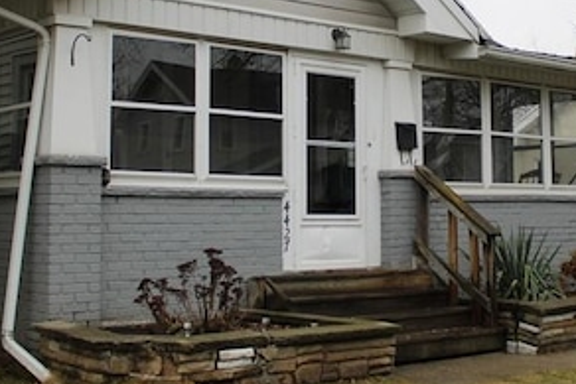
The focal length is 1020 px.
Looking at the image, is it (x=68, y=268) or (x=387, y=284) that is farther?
(x=387, y=284)

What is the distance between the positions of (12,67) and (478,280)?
491cm

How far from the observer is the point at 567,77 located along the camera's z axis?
1322cm

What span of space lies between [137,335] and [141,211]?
162cm

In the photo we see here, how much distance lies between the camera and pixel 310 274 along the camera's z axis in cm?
1005

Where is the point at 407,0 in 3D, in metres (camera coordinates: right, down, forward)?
(1.28, -2.06, 10.82)

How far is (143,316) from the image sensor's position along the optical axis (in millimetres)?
9049

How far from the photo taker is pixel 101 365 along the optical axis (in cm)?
745

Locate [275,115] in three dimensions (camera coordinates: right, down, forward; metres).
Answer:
(-0.12, -0.76, 10.12)

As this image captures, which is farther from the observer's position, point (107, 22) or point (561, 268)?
point (561, 268)

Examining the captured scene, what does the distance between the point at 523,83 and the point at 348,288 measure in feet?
14.2

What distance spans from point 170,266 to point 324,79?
267 centimetres

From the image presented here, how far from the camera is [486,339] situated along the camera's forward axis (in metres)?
9.62

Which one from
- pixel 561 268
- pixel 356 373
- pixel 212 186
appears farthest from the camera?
pixel 561 268

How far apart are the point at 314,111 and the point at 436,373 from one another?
3.23 metres

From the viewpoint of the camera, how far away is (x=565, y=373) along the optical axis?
8305 mm

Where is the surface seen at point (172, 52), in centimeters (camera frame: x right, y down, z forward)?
(-106, -129, 945)

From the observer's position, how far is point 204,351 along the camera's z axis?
23.9 ft

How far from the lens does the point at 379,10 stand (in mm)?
11039

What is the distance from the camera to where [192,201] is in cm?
942

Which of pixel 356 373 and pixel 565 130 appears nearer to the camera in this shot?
pixel 356 373

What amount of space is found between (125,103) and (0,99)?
1.25 metres

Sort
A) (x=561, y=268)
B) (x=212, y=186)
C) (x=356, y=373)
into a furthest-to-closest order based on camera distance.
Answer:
(x=561, y=268) → (x=212, y=186) → (x=356, y=373)
